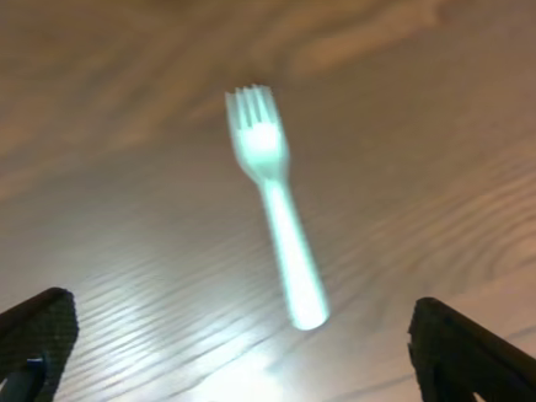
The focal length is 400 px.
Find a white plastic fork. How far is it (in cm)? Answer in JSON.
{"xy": [256, 124], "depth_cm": 24.0}
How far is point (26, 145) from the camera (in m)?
0.23
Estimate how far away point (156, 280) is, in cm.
25.2
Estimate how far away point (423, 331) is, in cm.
8.9
